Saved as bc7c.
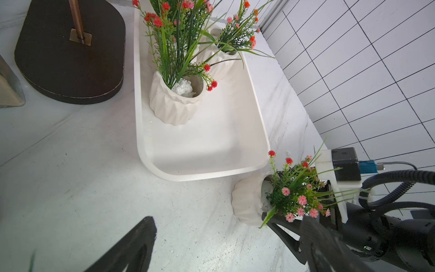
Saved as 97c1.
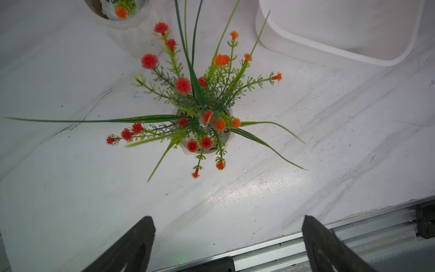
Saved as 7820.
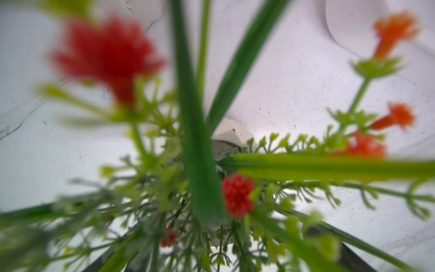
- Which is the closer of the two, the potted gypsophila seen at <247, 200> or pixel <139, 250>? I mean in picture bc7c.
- pixel <139, 250>
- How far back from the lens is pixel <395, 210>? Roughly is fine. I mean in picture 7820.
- 21 cm
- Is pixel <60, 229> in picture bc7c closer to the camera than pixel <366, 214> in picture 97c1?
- yep
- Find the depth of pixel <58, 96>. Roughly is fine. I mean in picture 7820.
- 15 cm
